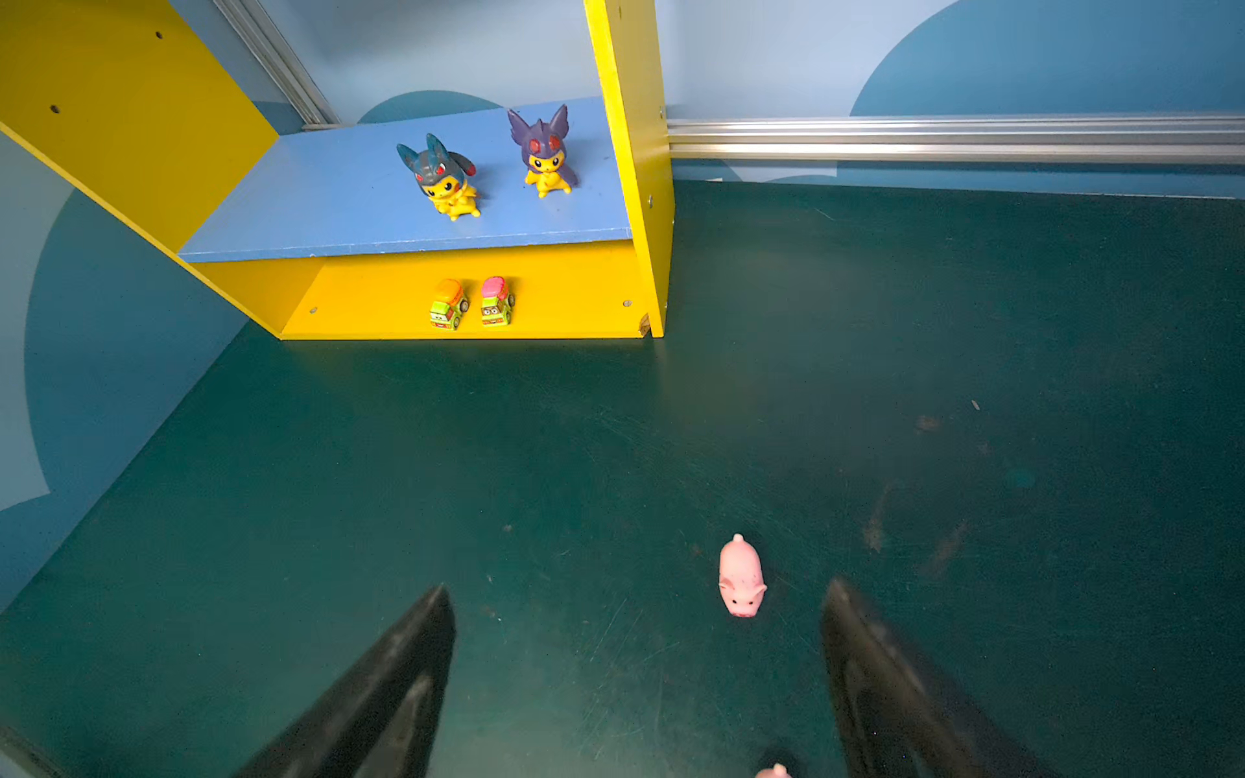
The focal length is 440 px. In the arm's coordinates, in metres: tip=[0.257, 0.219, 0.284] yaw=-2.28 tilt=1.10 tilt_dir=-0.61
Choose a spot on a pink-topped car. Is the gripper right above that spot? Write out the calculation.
Pink-topped car: at (498, 301)
Spot straight below the gripper: (695, 675)
Offset right in the picture ≈ -0.190 m
Offset up in the picture ≈ 0.326 m
Picture right, in the arm's axes = (cos(yaw), sin(yaw)) = (cos(-2.28), sin(-2.28)) = (-0.651, -0.759)
Picture up, in the arm's axes = (-sin(yaw), cos(yaw)) = (0.759, -0.651)
Move = offset right * picture right + offset up * picture up = -0.190 * (-0.651, -0.759) + 0.326 * (0.759, -0.651) = (0.371, -0.068) m
Target = tip + move = (0.257, 0.219) + (0.371, -0.068) = (0.628, 0.151) m
Distance to move = sqrt(0.371^2 + (-0.068)^2) = 0.377 m
Lined up (within 0.02 m)? 0.377 >= 0.02, so no
